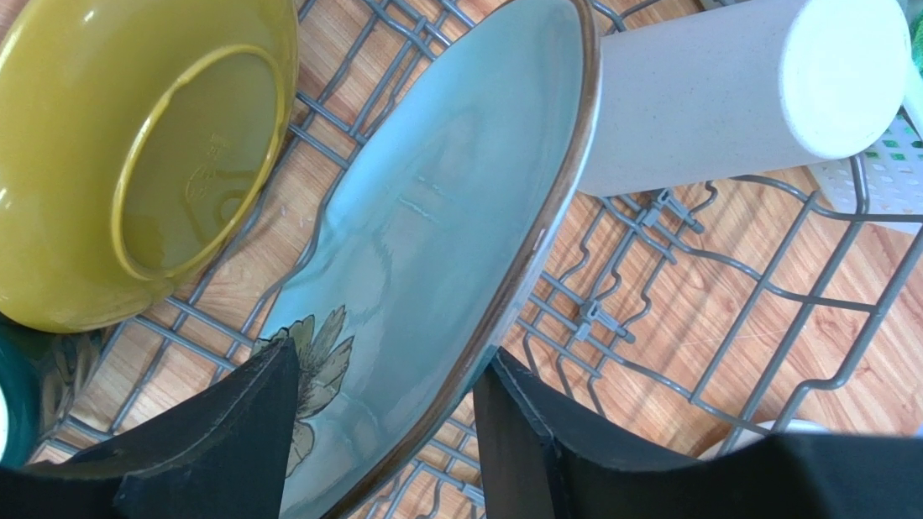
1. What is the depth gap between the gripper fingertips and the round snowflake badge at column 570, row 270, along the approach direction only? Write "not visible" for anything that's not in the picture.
not visible
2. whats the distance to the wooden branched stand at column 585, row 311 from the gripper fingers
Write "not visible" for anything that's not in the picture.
not visible
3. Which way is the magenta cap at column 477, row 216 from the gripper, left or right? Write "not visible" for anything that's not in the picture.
not visible
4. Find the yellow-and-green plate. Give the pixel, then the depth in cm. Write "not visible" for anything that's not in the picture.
column 123, row 154, 14.7 centimetres
